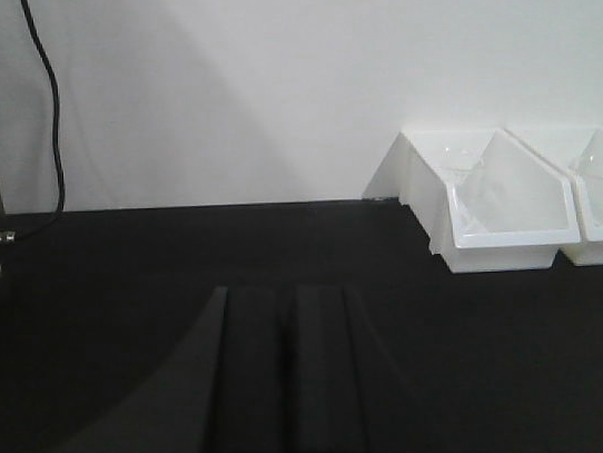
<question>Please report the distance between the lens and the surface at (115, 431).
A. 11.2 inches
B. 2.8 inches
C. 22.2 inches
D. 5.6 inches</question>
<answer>B</answer>
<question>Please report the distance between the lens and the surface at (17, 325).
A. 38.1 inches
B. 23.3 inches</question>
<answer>B</answer>
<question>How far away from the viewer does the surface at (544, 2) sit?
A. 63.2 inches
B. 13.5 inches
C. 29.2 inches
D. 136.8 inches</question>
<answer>C</answer>
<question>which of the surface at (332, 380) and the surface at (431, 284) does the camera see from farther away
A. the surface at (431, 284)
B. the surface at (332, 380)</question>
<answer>A</answer>
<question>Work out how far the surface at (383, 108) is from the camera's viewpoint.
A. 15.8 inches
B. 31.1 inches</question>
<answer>B</answer>
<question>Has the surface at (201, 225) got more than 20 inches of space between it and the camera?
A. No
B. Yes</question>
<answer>B</answer>
